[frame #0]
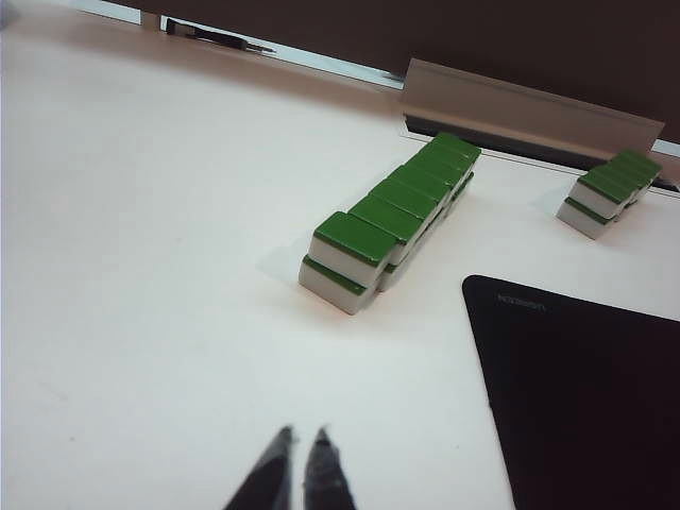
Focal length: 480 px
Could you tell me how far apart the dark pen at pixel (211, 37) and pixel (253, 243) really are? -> Around 15.9 inches, point to point.
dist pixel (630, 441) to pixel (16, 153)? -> That's roughly 17.0 inches.
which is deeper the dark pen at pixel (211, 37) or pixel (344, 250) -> It's the dark pen at pixel (211, 37).
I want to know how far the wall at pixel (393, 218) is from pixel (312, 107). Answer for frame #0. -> That's roughly 10.7 inches.
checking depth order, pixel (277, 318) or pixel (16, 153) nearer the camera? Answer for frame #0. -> I'd say pixel (277, 318).
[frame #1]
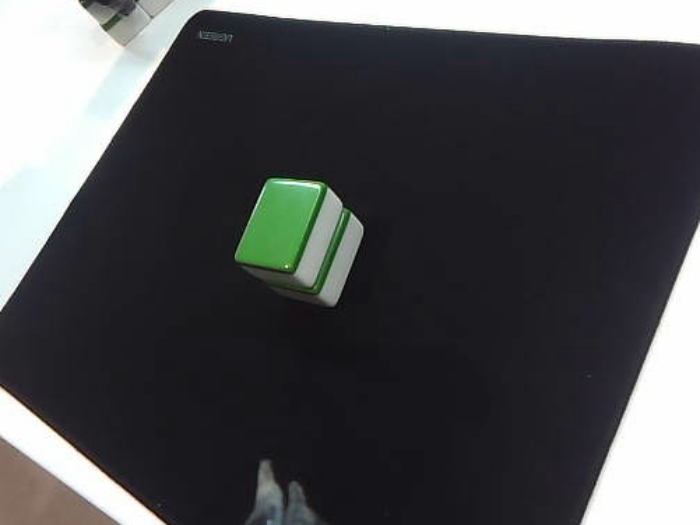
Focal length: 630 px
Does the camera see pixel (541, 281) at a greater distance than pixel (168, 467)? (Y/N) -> N
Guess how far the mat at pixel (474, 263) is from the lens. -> Its depth is about 10.9 inches.
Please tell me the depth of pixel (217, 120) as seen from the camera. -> Approximately 15.6 inches.
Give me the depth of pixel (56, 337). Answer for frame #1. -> Somewhere near 14.9 inches.
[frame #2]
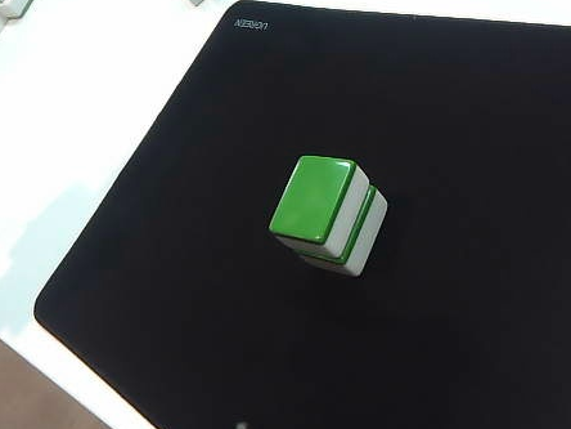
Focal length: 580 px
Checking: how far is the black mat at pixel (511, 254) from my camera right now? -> About 10.1 inches.
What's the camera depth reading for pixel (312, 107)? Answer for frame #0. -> 21.0 inches from the camera.
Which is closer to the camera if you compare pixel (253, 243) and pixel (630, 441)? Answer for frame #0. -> Pixel (630, 441) is nearer the lens.
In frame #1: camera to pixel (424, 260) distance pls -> Pixel (424, 260) sits about 11.3 inches away.
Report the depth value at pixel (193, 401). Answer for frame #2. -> Depth: 12.4 inches.
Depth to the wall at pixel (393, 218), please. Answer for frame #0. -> Estimated at 12.3 inches.
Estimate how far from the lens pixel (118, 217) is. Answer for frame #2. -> That's 16.7 inches.
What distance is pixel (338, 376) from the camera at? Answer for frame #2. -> 10.8 inches.
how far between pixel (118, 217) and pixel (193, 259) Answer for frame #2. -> About 3.6 inches, straight-line.
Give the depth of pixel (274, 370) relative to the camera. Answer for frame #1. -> About 11.8 inches.
